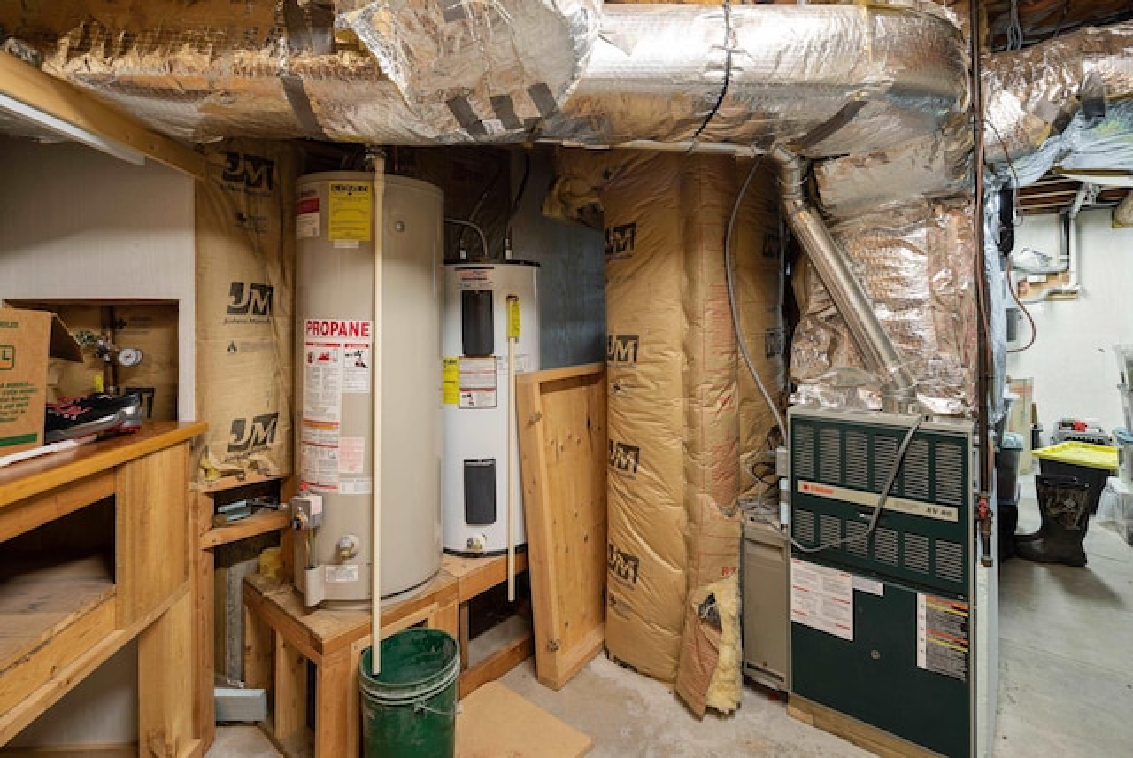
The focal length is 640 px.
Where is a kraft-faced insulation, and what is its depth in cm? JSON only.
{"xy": [673, 385], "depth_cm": 251.2}
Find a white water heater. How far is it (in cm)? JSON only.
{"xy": [356, 378], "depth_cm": 209.3}
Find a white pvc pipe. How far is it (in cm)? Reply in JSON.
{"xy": [377, 420], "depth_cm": 207.6}
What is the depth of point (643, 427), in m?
2.593
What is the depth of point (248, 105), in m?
1.763
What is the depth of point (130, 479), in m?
1.862
